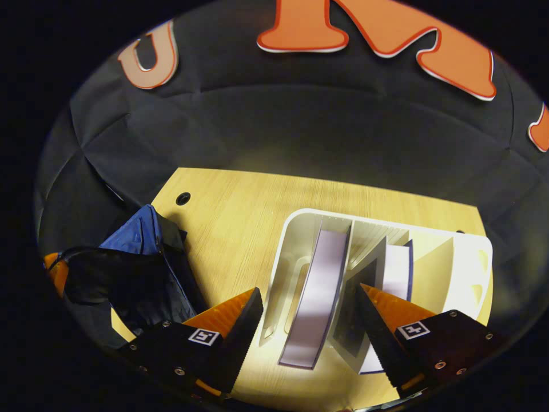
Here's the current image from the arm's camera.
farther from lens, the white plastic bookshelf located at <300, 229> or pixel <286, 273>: pixel <286, 273>
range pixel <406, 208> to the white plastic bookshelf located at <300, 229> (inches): 13.6
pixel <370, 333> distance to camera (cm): 8.2
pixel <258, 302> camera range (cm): 13.3
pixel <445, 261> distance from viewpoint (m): 0.171
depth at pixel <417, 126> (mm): 218
